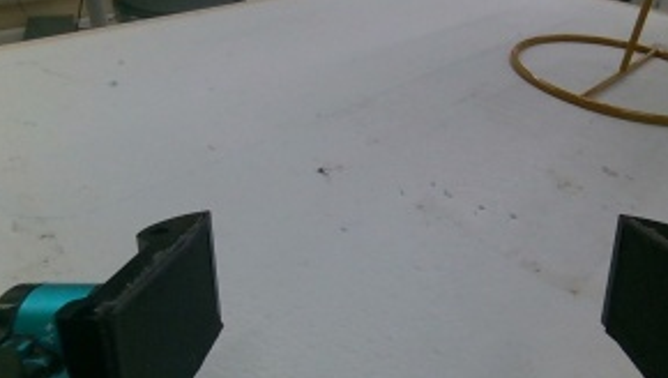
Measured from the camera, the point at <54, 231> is 20 cm away.
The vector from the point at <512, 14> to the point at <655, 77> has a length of 16 cm.
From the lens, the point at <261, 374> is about 15 cm away.
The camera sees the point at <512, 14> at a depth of 48 cm.
